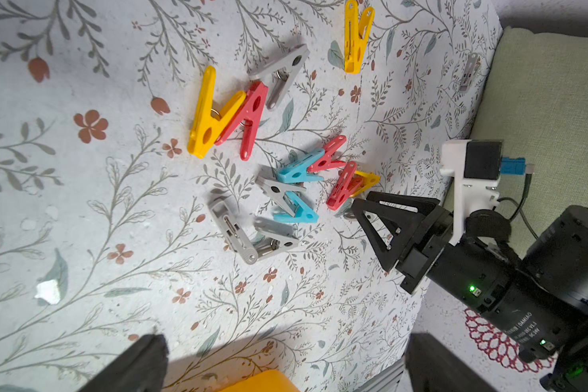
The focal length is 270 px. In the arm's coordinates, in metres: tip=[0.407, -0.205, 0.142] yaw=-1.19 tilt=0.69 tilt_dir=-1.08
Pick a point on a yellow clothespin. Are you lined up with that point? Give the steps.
Yellow clothespin: at (207, 128)
Where the gripper would land if lowered vertically: (172, 210)
Offset right in the image ≈ 0.030 m
Offset up in the image ≈ 0.053 m
Image right, in the arm's axes = (cos(yaw), sin(yaw)) = (cos(-1.19), sin(-1.19)) = (0.372, -0.928)
Image up, in the arm's axes = (-sin(yaw), cos(yaw)) = (0.928, 0.372)
Move = offset right × image right + offset up × image up = 0.030 × (0.372, -0.928) + 0.053 × (0.928, 0.372) = (0.060, -0.008) m
Goal = tip + move = (0.407, -0.205) + (0.060, -0.008) = (0.467, -0.213) m
Distance to move = √(0.060² + (-0.008)²) = 0.061 m
Lined up (within 0.02 m)? 0.061 ≥ 0.02, so no
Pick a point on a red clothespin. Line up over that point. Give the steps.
Red clothespin: at (249, 112)
Where the gripper would land if lowered vertically: (172, 210)
Offset right in the image ≈ 0.062 m
Offset up in the image ≈ 0.060 m
Image right, in the arm's axes = (cos(yaw), sin(yaw)) = (cos(-1.19), sin(-1.19)) = (0.372, -0.928)
Image up, in the arm's axes = (-sin(yaw), cos(yaw)) = (0.928, 0.372)
Move = offset right × image right + offset up × image up = 0.062 × (0.372, -0.928) + 0.060 × (0.928, 0.372) = (0.079, -0.035) m
Goal = tip + move = (0.407, -0.205) + (0.079, -0.035) = (0.486, -0.240) m
Distance to move = √(0.079² + (-0.035)²) = 0.086 m
Lined up already (within 0.02 m)? 0.086 ≥ 0.02, so no
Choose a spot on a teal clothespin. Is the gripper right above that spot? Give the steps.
Teal clothespin: at (305, 215)
Where the gripper would land if lowered vertically: (172, 210)
Offset right in the image ≈ 0.120 m
Offset up in the image ≈ -0.038 m
Image right, in the arm's axes = (cos(yaw), sin(yaw)) = (cos(-1.19), sin(-1.19)) = (0.372, -0.928)
Image up, in the arm's axes = (-sin(yaw), cos(yaw)) = (0.928, 0.372)
Move = offset right × image right + offset up × image up = 0.120 × (0.372, -0.928) + (-0.038) × (0.928, 0.372) = (0.009, -0.125) m
Goal = tip + move = (0.407, -0.205) + (0.009, -0.125) = (0.416, -0.330) m
Distance to move = √(0.009² + (-0.125)²) = 0.125 m
Lined up (within 0.02 m)? 0.125 ≥ 0.02, so no
